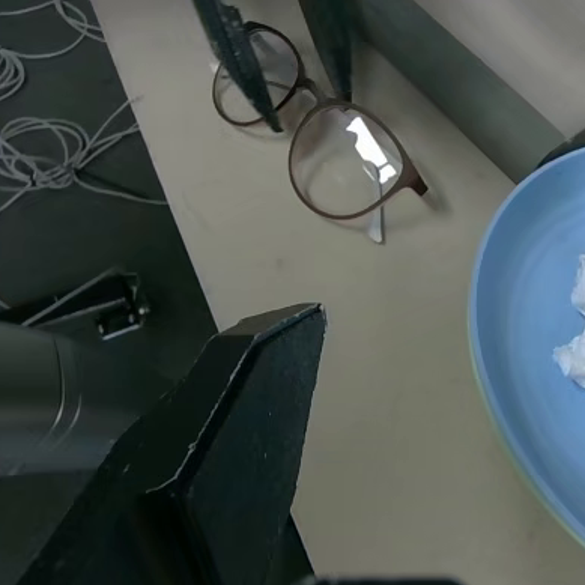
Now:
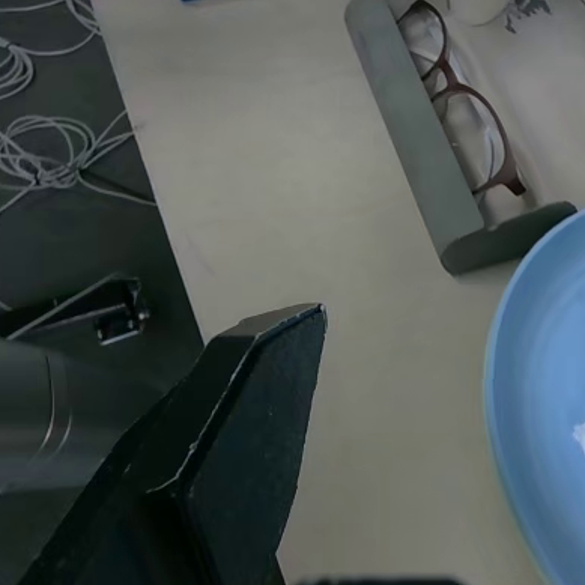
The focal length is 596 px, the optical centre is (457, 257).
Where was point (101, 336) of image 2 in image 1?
[102, 330]
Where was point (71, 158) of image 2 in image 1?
[66, 159]
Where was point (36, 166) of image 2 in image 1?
[32, 167]
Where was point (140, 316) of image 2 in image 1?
[140, 311]
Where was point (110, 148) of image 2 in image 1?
[105, 147]
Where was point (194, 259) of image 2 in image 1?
[195, 216]
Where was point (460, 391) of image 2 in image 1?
[448, 327]
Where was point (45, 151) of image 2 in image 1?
[40, 152]
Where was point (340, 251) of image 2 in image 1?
[332, 206]
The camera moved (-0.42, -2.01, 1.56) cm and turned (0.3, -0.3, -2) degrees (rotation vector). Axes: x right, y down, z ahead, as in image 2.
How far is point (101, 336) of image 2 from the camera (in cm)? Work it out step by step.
Match in image 1: (102, 330)
Lens distortion: too large to triangulate
Depth ≈ 85.8 cm
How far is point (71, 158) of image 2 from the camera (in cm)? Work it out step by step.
Match in image 1: (66, 159)
Lens distortion: too large to triangulate
Depth ≈ 102.4 cm
